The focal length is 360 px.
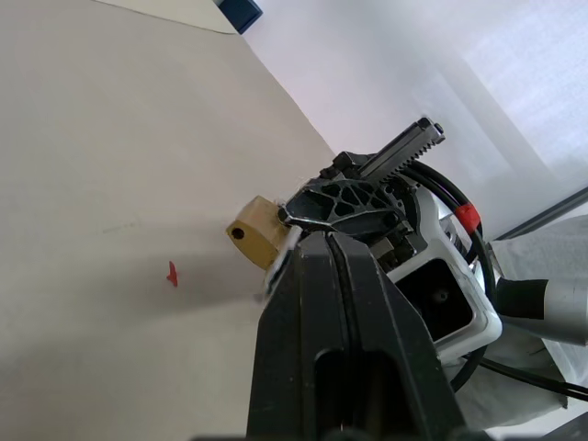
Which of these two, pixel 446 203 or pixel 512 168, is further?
pixel 512 168

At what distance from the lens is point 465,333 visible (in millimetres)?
156

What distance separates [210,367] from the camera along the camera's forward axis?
0.621 feet

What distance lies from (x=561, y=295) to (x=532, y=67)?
0.730 m

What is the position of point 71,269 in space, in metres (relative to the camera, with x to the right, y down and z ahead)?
(-0.101, 0.022, 0.164)

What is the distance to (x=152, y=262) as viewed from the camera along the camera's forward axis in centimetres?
20.1

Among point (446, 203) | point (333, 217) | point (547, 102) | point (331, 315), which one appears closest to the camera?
point (331, 315)

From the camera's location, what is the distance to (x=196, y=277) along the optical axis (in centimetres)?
21.8

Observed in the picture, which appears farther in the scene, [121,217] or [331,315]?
[121,217]

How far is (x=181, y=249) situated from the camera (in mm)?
224

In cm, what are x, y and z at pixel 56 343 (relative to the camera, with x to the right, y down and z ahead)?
(-9.4, 4.8, 14.2)

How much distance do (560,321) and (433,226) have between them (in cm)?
20.5

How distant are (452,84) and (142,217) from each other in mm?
852

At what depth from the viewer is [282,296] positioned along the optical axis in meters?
0.069

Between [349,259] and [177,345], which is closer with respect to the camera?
[349,259]

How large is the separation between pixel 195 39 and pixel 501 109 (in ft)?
2.385

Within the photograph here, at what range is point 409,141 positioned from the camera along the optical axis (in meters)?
0.171

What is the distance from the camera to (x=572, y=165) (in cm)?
84.8

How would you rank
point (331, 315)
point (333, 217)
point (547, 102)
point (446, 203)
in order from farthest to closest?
point (547, 102)
point (446, 203)
point (333, 217)
point (331, 315)

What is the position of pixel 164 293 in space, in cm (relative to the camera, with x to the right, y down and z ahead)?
(-6.9, 3.8, 19.5)

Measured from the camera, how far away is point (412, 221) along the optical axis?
0.593ft

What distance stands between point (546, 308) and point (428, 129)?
0.229m

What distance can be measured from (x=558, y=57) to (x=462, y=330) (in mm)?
914
